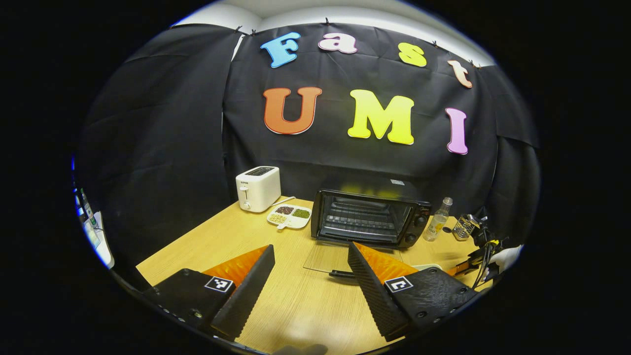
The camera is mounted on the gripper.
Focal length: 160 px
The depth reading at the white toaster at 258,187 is 53 centimetres.
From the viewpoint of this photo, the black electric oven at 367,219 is 51 centimetres away.
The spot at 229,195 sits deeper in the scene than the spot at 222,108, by 16 centimetres.
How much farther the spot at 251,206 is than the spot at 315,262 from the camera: 18 centimetres.
